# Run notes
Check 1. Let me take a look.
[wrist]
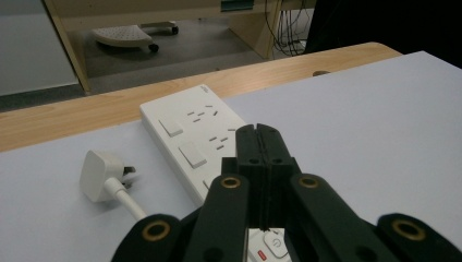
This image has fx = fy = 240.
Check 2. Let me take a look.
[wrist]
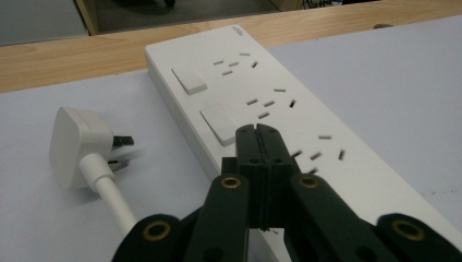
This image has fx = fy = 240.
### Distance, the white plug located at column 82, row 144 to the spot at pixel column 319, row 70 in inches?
about 7.8 inches

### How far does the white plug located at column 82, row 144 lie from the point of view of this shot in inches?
about 4.3 inches

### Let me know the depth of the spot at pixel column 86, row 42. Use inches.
about 9.8 inches

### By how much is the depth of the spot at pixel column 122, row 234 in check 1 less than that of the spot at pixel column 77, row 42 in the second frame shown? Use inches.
2.4 inches

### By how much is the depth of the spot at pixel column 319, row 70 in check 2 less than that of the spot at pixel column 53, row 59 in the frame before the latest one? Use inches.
36.8 inches

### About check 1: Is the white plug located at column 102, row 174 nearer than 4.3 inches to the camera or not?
no

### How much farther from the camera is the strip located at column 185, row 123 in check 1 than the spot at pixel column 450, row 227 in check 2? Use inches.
5.1 inches

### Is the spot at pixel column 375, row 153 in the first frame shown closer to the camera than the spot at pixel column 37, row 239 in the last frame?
no

